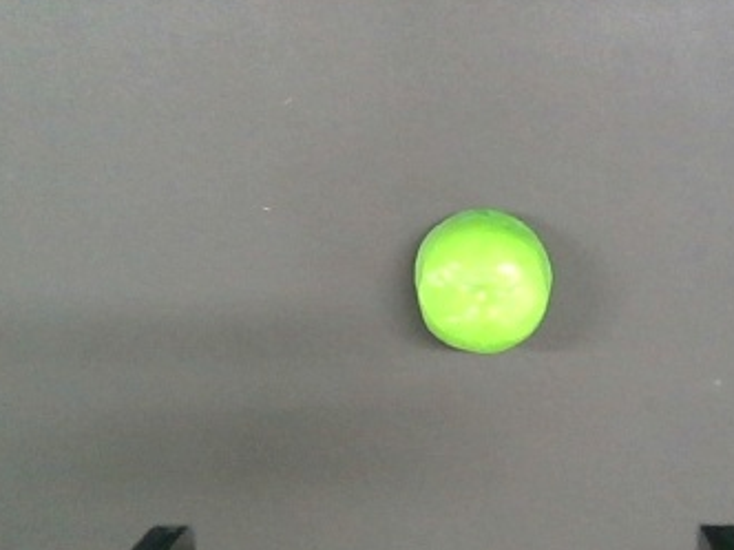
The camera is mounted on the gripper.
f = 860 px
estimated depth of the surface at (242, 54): 0.502m
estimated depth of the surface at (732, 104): 0.468m
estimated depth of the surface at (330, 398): 0.540m
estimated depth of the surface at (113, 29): 0.509m
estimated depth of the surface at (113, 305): 0.546m
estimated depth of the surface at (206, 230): 0.527m
